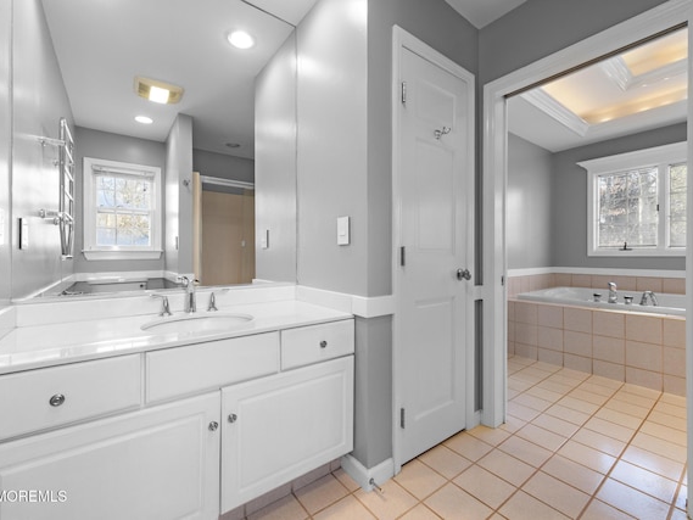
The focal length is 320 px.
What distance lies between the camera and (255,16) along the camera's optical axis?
1.69 meters

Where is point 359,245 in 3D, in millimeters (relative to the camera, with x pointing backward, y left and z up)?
(-1477, -58, 66)

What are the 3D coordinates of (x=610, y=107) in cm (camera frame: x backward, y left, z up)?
(-360, -287, 166)

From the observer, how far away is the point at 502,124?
2.03 meters

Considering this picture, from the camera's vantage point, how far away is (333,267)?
64.1 inches

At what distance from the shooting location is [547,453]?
1749mm

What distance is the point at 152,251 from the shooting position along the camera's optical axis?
142cm

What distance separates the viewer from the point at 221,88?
167 centimetres

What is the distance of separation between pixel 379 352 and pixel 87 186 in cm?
147

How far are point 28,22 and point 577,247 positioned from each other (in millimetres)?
5353

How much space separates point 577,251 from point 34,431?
17.3 ft

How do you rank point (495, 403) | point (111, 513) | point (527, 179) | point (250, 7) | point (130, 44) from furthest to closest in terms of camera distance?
point (527, 179), point (495, 403), point (250, 7), point (130, 44), point (111, 513)

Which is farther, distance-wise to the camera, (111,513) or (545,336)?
(545,336)

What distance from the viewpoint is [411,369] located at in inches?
64.2

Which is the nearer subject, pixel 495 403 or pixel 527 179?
pixel 495 403

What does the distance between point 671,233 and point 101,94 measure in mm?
5253

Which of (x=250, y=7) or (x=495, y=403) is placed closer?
(x=250, y=7)

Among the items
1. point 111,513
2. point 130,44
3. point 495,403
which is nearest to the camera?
point 111,513

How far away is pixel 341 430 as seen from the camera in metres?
1.46

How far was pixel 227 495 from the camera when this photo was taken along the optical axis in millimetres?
1134

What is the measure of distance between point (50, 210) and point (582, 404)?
3295 millimetres

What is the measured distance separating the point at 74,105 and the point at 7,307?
2.74 feet

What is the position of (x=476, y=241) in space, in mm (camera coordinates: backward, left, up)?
(-2039, -813, 113)
